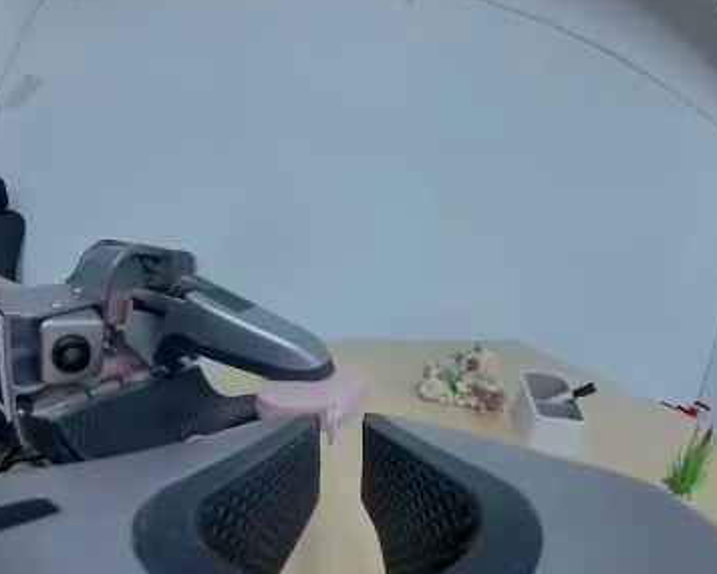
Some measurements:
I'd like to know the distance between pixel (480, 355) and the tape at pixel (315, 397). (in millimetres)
About 521mm.

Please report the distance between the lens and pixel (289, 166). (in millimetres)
About 987mm.

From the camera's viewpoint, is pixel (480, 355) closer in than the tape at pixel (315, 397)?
No.

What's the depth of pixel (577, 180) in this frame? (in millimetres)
About 1087mm.

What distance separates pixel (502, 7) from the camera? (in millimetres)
About 961mm.

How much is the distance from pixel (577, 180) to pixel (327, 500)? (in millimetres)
About 1403mm.

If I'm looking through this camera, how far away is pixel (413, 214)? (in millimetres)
About 1046mm.

